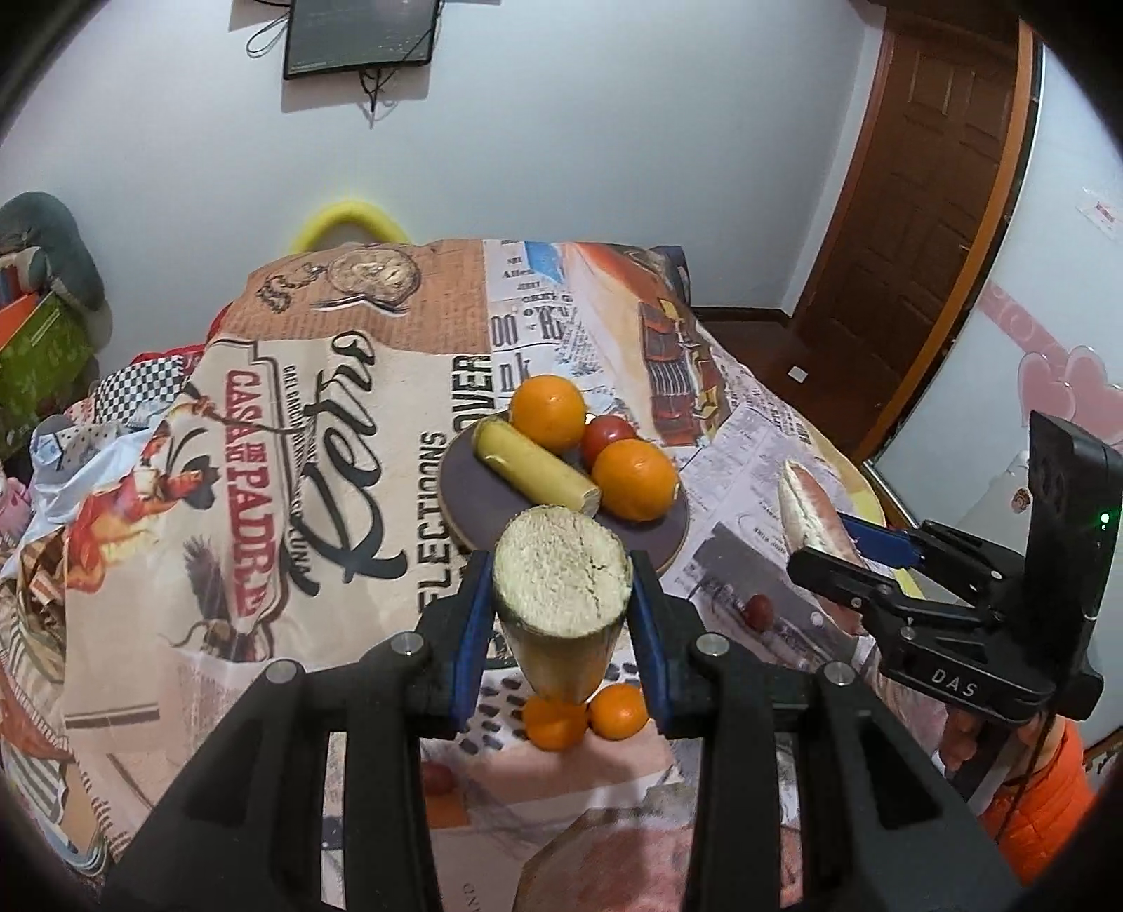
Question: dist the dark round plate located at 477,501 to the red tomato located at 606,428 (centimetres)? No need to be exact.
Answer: 12

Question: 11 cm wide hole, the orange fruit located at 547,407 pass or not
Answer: yes

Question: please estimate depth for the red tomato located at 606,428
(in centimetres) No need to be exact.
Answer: 35

